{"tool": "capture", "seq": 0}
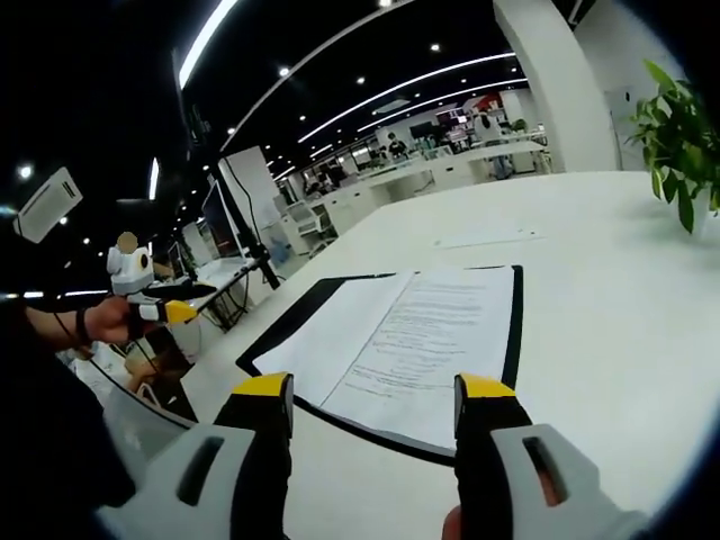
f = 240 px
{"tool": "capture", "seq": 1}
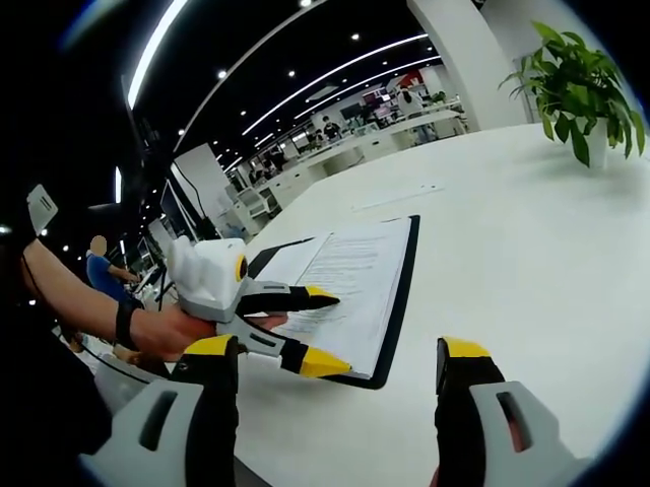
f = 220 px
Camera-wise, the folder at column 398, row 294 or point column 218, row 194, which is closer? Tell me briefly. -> It looks like the folder at column 398, row 294 is nearer.
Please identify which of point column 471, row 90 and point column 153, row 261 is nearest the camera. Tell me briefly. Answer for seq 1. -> Point column 153, row 261, by the look of it.
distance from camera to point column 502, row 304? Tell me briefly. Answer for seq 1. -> Point column 502, row 304 sits about 0.17 m away.
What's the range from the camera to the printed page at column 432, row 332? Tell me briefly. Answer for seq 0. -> About 0.29 m.
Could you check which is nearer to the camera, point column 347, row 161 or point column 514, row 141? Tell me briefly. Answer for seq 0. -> Point column 514, row 141 is nearer.
